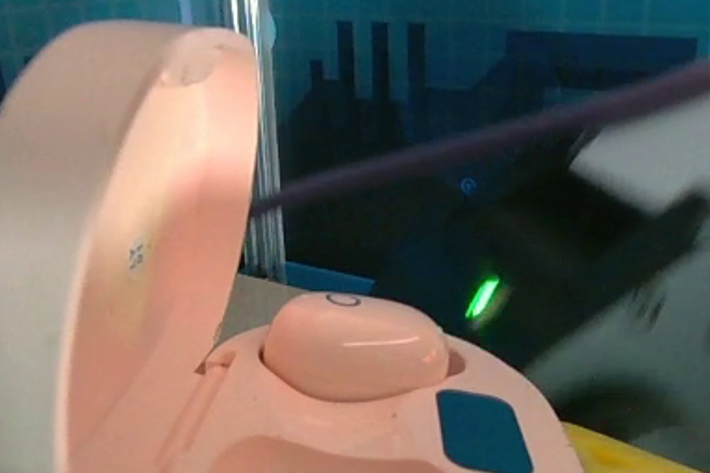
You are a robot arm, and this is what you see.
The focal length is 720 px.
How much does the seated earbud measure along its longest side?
~0.020 m
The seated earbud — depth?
~0.076 m
